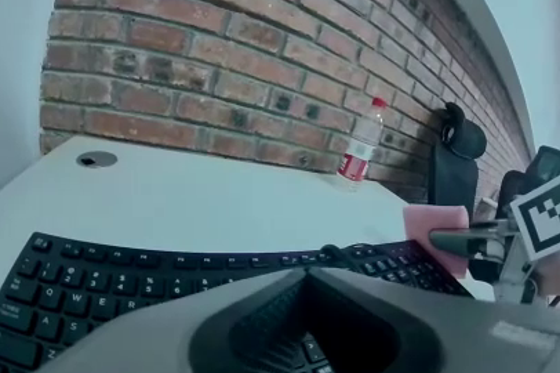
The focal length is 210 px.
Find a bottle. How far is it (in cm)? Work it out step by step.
Pixel: (370, 127)
Edge pixels: (346, 187), (380, 98)
Size in the image = √((380 − 346)² + (187 − 98)²) = 95 px
Actual size ≈ 21.5 cm
Depth = focal length × actual size / size in the image = 210 × 21.5 / 95 = 47.5 cm
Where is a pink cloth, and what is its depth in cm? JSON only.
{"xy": [422, 217], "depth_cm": 27.9}
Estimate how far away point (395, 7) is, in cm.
45.6
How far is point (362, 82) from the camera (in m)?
0.509
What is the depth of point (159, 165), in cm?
31.3
